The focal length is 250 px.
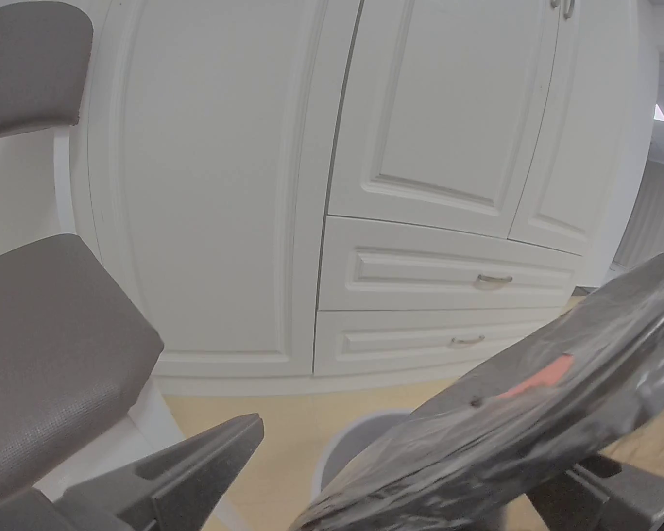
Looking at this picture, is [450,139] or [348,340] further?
[348,340]

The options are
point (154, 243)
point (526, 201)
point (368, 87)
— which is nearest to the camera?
point (368, 87)

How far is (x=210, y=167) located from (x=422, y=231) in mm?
363

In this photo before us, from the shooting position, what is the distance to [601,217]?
48.2 cm

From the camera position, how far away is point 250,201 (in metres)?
0.383

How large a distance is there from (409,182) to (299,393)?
526 millimetres

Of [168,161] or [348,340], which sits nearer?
[168,161]

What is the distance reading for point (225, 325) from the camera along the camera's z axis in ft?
1.520

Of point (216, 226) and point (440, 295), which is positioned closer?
point (216, 226)

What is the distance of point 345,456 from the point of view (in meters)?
0.268

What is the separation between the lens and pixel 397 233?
0.435m

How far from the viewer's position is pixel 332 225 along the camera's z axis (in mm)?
415

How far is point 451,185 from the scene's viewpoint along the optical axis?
411mm

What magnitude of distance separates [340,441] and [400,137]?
1.445 ft

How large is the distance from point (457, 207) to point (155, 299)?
0.580 m

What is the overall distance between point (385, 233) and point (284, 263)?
0.181 m

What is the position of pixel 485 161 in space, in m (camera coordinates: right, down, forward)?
(0.276, -0.201, 0.399)

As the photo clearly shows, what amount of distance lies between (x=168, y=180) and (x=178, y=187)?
0.020 metres

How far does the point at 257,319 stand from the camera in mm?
467

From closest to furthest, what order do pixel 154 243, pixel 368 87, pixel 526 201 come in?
pixel 368 87 → pixel 154 243 → pixel 526 201

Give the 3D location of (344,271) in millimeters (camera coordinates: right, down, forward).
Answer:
(21, 10, 451)

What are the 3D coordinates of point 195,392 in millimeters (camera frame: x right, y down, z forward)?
(-339, 290, 530)

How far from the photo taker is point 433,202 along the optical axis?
0.420 meters
